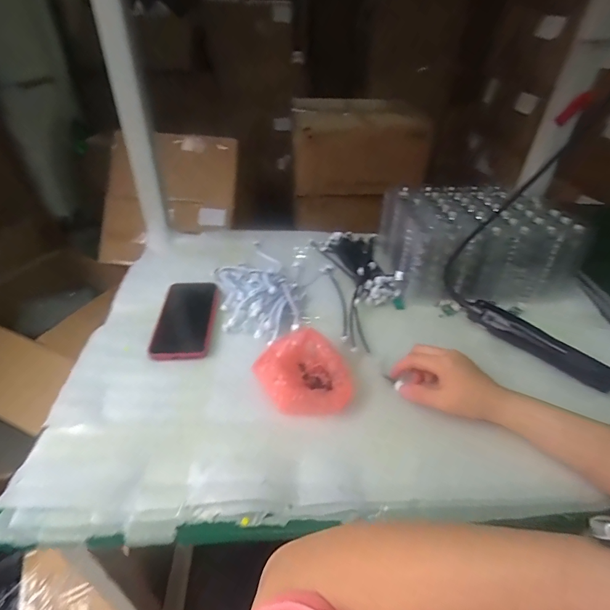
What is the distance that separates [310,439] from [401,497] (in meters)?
0.108

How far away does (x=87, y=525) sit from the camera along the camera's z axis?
0.348 metres

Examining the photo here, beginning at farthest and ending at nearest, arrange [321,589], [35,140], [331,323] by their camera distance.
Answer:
[35,140], [331,323], [321,589]

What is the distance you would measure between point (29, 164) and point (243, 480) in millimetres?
2189

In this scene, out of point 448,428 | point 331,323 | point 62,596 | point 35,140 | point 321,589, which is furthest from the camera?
point 35,140

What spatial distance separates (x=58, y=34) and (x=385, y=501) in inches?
99.62

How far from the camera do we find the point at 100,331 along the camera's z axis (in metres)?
0.538

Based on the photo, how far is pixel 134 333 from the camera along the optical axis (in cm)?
53.8

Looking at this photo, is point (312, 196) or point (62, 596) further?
point (312, 196)

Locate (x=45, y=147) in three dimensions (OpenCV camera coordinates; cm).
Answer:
(-134.5, -81.7, 193.7)

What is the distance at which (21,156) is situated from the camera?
6.032ft

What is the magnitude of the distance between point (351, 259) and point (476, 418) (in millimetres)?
365

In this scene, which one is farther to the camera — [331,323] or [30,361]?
[30,361]

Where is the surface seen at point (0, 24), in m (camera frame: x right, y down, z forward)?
(-1.370, -1.262, 1.681)

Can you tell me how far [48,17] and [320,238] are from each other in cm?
208.0

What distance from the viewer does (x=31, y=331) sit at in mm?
1521

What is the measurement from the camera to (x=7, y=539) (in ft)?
1.090

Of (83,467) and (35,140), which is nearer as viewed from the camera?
(83,467)

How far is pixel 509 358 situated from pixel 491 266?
6.08 inches

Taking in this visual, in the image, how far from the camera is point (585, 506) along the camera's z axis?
14.78 inches

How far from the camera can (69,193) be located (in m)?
2.062

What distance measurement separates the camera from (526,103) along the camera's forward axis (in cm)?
162.1

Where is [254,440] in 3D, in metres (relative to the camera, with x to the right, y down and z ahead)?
(-0.056, 0.149, 0.411)
